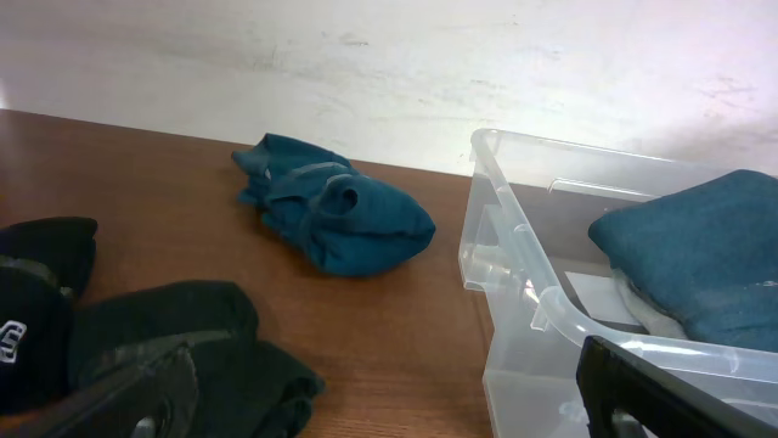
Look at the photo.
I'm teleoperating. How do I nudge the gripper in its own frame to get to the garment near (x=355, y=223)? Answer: The TCP reaches the garment near (x=355, y=223) after a tool-frame translation of 1.3 inches left, 3.5 inches down and 9.9 inches forward.
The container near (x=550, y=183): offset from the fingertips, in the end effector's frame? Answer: Move the gripper 6.6 inches right, 3.0 inches down and 12.5 inches forward.
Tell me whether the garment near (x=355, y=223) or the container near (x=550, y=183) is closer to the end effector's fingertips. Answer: The garment — that one's closer.
